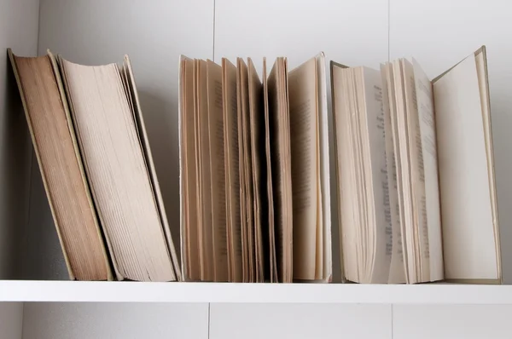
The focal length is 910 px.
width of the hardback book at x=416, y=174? Just about 0.14 m.
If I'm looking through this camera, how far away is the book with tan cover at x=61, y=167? That's 0.83 m.
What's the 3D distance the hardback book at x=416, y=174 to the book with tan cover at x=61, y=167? 0.32 m or so.
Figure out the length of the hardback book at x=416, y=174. Somewhere around 0.20 m.
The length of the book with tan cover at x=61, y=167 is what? Best guess, 0.21 m.
